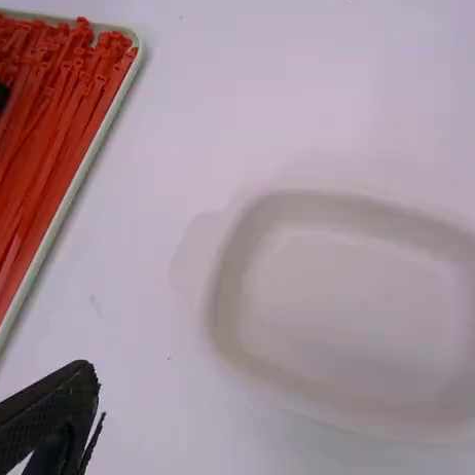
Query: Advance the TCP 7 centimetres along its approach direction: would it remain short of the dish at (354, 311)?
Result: Yes.
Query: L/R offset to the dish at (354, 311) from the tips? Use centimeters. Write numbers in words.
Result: Right: five centimetres.
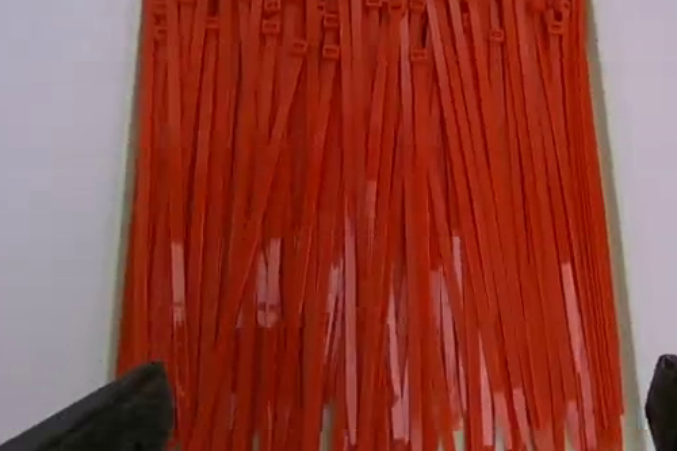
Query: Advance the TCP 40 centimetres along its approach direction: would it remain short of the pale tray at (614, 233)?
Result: No.
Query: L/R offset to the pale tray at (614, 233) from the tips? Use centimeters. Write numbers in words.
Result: Right: eleven centimetres.
